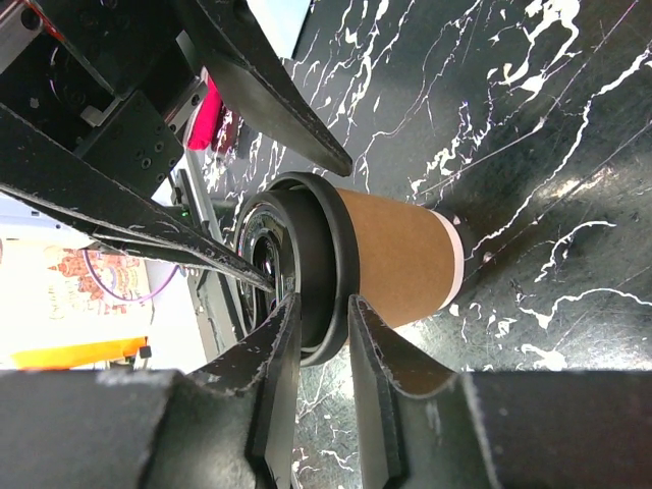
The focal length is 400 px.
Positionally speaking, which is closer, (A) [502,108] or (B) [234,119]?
(A) [502,108]

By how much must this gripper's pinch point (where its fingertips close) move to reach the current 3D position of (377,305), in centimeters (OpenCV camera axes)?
(2.2, 0.5, 2.1)

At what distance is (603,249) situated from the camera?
0.159 m

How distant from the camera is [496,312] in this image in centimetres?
19.9

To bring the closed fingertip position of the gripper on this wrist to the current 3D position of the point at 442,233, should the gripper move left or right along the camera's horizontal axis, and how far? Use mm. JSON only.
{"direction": "right", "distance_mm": 59}

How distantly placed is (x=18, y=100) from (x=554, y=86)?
211 mm

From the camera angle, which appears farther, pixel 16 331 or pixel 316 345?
pixel 16 331

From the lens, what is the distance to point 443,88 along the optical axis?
0.726 ft

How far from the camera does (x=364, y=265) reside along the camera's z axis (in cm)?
15.8

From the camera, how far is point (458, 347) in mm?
218

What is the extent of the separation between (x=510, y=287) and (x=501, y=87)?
0.098 meters

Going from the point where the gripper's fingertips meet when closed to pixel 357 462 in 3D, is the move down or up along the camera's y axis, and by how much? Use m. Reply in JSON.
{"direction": "down", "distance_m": 0.141}

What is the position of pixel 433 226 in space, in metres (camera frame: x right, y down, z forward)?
(0.052, -0.011, 0.201)

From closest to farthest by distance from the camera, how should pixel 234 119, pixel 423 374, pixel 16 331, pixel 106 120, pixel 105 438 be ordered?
pixel 105 438 < pixel 423 374 < pixel 106 120 < pixel 234 119 < pixel 16 331

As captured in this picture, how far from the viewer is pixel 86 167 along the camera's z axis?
5.08 inches

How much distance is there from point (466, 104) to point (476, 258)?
81 millimetres

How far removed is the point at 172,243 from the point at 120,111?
5.9 cm

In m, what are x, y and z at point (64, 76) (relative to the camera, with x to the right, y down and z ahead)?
(-0.098, -0.064, 0.146)

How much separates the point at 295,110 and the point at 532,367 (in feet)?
0.529

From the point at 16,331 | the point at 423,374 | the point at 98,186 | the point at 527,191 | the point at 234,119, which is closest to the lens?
the point at 423,374

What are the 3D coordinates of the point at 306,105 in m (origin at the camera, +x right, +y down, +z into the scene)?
(-0.010, -0.061, 0.169)

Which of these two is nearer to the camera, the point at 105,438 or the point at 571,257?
the point at 105,438

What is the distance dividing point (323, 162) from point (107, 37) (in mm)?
96

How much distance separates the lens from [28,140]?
0.115 m

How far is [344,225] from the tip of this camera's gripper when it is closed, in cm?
2.9

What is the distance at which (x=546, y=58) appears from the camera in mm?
175

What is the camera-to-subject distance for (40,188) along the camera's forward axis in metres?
0.120
